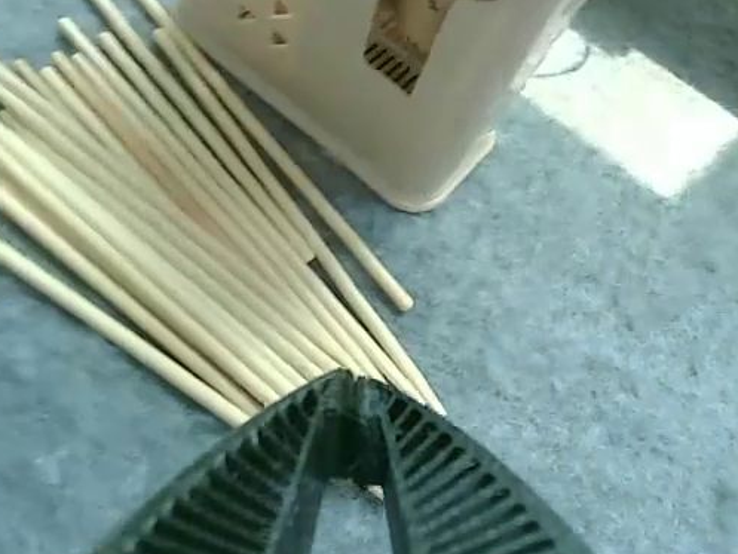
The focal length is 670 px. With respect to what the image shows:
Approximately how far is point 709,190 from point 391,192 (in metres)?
0.168

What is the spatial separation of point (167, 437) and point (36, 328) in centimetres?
5.4

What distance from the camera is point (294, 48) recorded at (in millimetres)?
247

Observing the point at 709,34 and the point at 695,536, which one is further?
the point at 709,34

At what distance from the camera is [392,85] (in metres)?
0.227

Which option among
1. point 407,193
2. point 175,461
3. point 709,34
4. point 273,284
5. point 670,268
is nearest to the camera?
point 175,461

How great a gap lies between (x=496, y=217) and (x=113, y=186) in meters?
0.151

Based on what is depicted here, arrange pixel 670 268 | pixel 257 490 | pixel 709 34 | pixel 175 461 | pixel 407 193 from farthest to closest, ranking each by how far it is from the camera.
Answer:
pixel 709 34 > pixel 670 268 > pixel 407 193 > pixel 175 461 > pixel 257 490

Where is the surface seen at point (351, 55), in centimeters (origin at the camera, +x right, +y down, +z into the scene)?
(-0.6, -7.7, 23.0)

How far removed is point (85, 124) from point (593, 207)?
8.38 inches

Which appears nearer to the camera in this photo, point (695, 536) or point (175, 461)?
point (175, 461)

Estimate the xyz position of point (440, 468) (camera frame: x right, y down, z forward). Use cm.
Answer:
(1.1, 2.9, 10.1)

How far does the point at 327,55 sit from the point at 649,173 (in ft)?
0.567

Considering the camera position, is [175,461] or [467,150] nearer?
[175,461]

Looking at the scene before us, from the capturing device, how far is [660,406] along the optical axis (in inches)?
10.53

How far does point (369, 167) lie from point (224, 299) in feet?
0.263

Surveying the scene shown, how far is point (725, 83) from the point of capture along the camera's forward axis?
0.360 m

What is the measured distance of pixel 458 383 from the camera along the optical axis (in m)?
0.249

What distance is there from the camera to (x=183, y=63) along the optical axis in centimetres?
26.9

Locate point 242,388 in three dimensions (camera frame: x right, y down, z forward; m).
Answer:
(-0.042, 0.037, 0.227)

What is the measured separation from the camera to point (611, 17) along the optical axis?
1.172ft

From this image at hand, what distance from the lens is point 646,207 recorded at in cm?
30.8

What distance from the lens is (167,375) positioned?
0.221m
